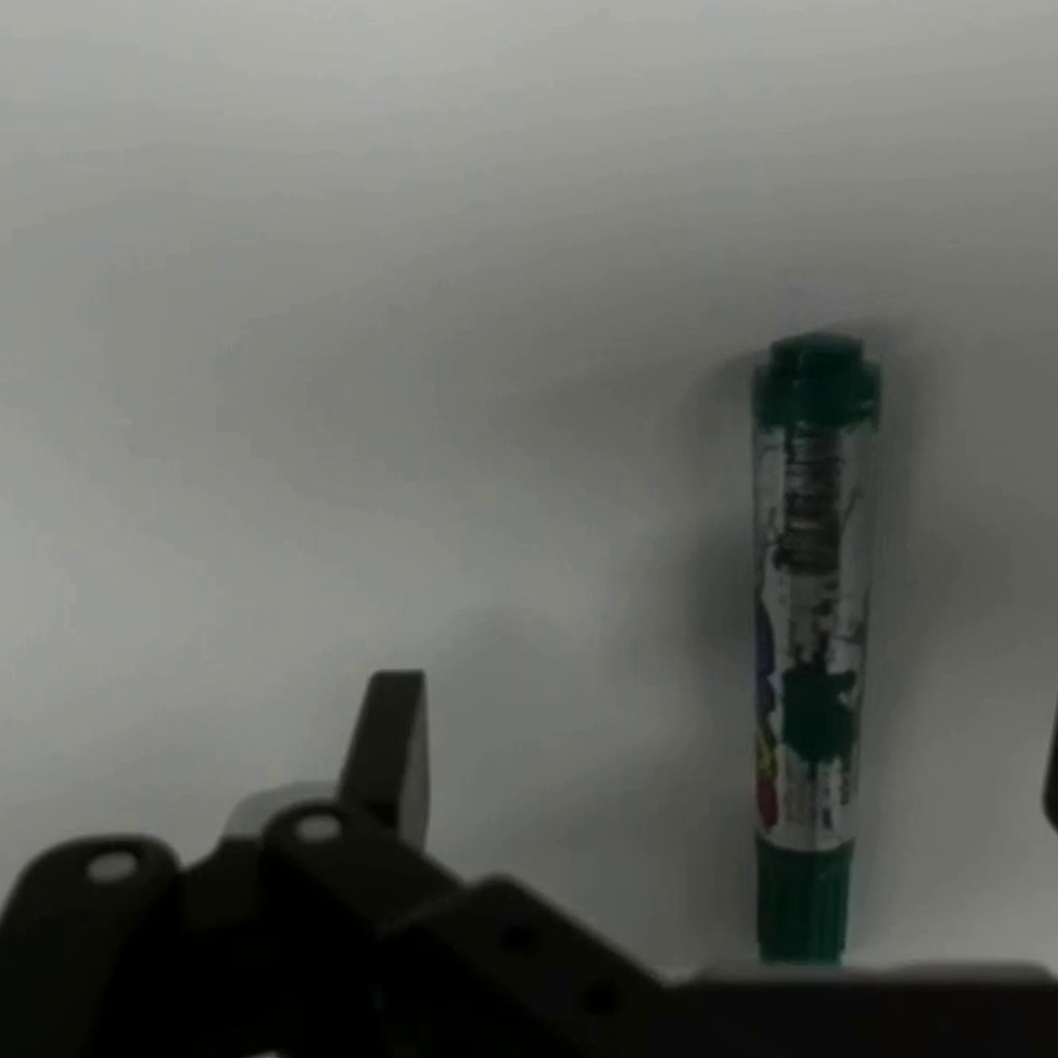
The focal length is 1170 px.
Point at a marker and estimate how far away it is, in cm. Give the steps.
Pixel: (809, 637)
Endpoints: (755, 649), (863, 649)
Apparent size = 863 - 755 = 108 px
Actual size ≈ 1.7 cm
Distance from the camera = focal length × actual size / apparent size = 1170 × 1.7 / 108 = 18.4 cm
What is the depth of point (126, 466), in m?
0.20
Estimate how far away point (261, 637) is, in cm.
21.1
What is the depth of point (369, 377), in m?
0.20
